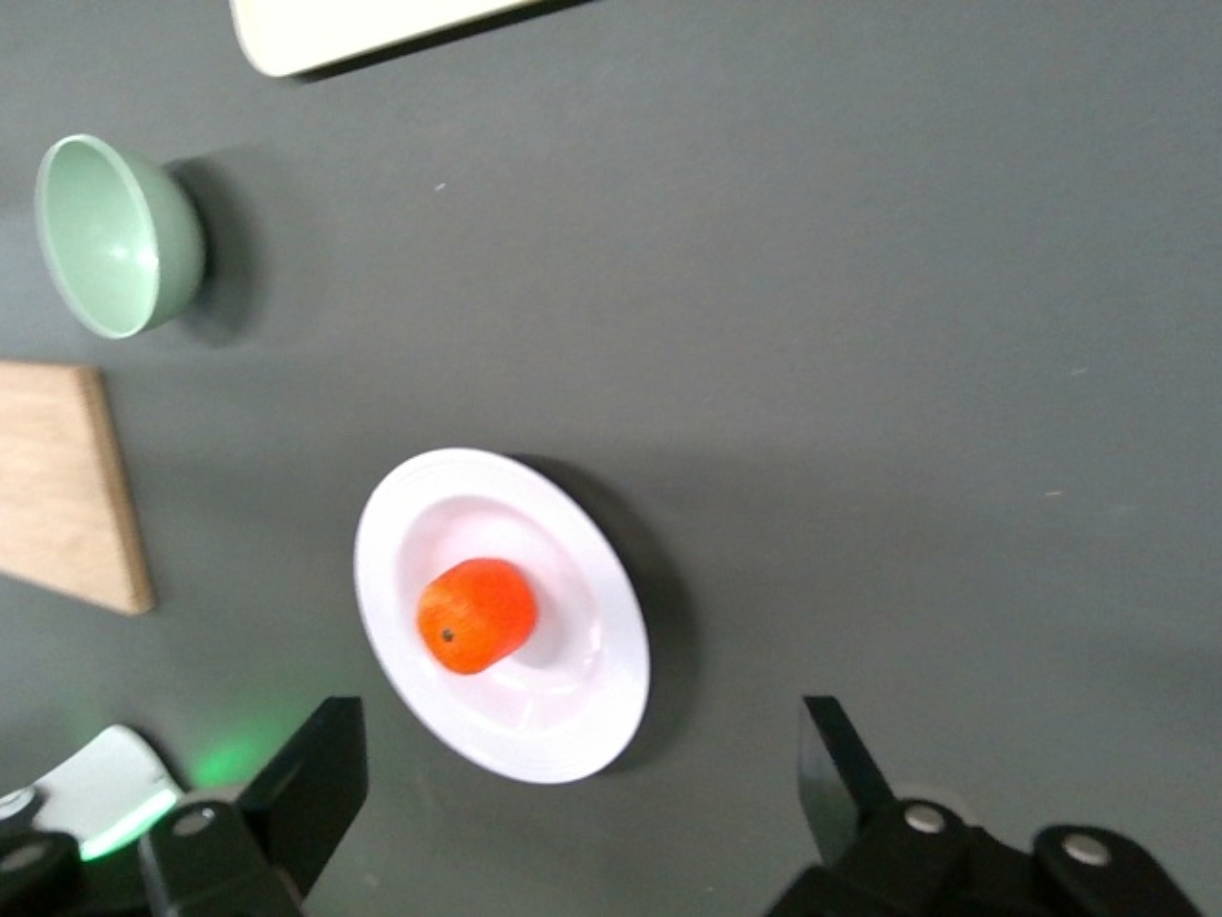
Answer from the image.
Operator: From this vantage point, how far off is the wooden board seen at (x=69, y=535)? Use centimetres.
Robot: Roughly 72.4 cm.
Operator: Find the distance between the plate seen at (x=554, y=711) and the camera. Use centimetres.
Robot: Roughly 45.6 cm.
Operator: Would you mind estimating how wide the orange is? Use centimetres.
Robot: Roughly 7.0 cm.
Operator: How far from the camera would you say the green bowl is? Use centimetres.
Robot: Roughly 54.7 cm.
